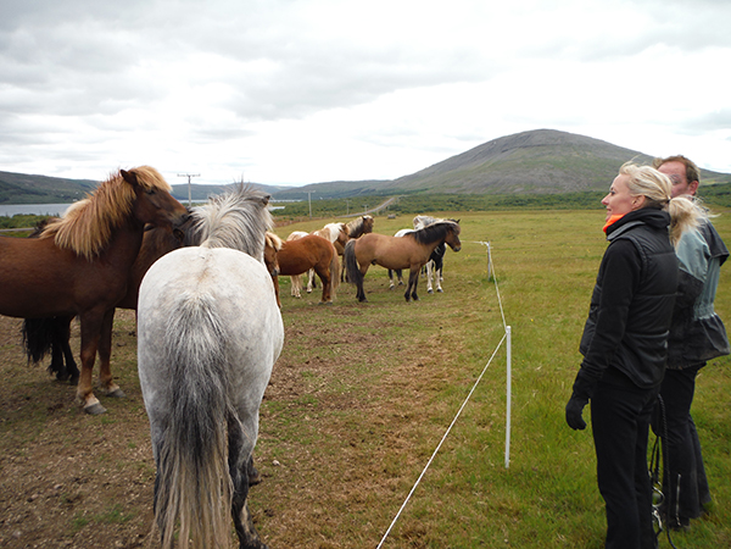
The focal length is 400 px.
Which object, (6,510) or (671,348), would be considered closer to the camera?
(671,348)

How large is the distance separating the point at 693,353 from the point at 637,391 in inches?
34.5

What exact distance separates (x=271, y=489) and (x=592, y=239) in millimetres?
23735

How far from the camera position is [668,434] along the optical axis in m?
2.81

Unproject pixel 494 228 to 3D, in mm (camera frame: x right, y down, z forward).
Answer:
(10334, -3673, 32219)

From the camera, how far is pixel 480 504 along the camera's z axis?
3211mm

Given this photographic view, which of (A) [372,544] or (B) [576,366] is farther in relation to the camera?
(B) [576,366]

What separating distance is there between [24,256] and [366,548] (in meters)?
4.38

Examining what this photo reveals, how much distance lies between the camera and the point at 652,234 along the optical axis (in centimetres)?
211

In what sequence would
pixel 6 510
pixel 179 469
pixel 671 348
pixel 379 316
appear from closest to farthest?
1. pixel 179 469
2. pixel 671 348
3. pixel 6 510
4. pixel 379 316

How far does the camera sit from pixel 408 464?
3.79 metres

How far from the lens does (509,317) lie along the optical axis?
28.5 ft

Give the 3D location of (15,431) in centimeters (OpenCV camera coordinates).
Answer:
(-380, 170, 435)

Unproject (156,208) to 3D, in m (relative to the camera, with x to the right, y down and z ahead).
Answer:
(-2.32, -0.74, 4.46)

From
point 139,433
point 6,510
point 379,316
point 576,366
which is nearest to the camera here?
point 6,510

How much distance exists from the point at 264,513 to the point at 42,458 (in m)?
2.45

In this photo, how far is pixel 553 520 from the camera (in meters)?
3.00

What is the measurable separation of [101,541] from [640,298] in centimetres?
388

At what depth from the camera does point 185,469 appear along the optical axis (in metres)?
2.12

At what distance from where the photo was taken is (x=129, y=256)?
461 centimetres

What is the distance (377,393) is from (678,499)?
131 inches

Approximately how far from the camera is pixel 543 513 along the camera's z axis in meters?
3.08

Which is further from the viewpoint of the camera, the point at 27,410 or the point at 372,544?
the point at 27,410
